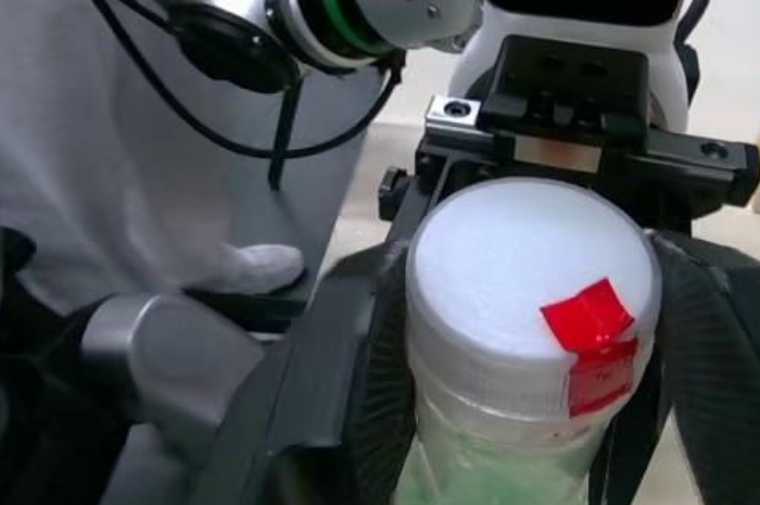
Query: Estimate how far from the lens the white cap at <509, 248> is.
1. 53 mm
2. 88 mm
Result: 2.
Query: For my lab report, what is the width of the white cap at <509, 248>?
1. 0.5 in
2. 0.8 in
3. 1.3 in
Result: 3.
